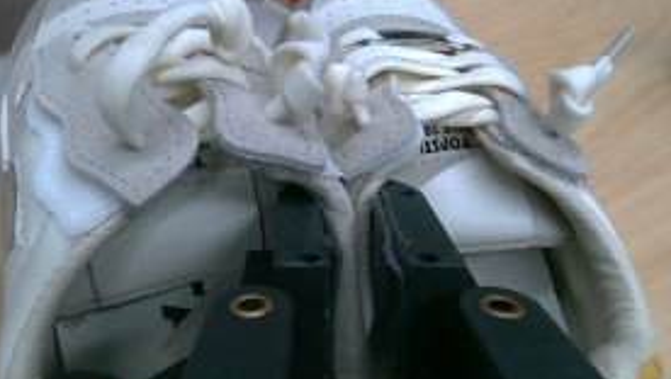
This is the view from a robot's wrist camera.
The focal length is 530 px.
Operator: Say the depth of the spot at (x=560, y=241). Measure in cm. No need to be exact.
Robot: It's about 12 cm away.
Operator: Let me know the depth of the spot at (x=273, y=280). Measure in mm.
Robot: 75 mm from the camera.
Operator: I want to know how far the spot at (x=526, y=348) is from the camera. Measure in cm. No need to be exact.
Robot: That's 6 cm.
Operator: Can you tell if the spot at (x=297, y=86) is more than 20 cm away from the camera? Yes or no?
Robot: no
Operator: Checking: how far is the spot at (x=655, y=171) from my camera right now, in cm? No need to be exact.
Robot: 27 cm or so.
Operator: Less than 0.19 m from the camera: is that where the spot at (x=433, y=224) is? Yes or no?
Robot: yes
